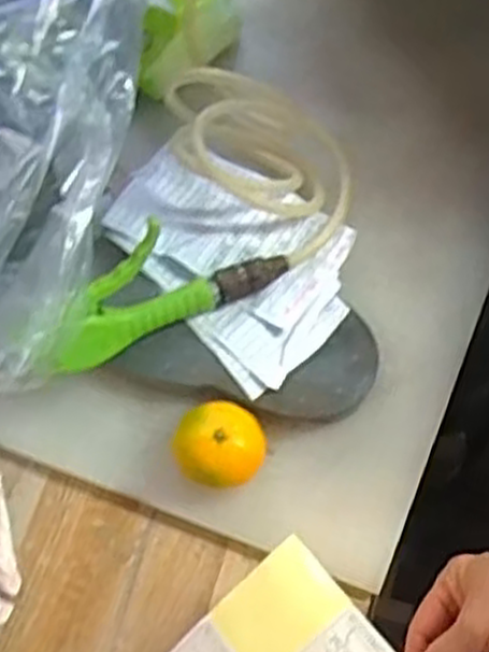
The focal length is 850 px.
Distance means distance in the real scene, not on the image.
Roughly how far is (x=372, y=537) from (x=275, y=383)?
0.12 metres

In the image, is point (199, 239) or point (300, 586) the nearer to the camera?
point (300, 586)

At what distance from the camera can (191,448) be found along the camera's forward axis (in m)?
0.52

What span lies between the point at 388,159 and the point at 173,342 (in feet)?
0.74

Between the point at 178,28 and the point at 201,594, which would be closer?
the point at 201,594

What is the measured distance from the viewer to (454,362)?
1.919 ft

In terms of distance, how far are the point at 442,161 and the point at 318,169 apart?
109 millimetres

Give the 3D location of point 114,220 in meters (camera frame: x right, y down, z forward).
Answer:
(-0.087, -0.070, 0.598)

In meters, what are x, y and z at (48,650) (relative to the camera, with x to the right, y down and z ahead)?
(-0.122, 0.203, 0.526)

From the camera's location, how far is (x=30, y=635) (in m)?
0.53

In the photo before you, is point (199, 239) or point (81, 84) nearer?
point (81, 84)

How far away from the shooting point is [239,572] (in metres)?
0.54

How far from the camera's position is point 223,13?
0.65 m

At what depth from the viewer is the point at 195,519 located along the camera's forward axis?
1.796 feet

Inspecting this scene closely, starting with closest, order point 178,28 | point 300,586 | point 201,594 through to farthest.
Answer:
point 300,586 < point 201,594 < point 178,28

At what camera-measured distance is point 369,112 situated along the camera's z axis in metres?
0.68

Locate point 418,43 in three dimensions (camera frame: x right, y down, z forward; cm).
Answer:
(14.3, -22.7, 71.1)

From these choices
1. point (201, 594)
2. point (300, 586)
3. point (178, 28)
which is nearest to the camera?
point (300, 586)

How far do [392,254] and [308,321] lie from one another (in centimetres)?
9.4

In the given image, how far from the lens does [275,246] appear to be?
23.15 inches

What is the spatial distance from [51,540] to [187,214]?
236 millimetres

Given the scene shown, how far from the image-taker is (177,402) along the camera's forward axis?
57.1 centimetres

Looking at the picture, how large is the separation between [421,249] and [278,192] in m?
0.11
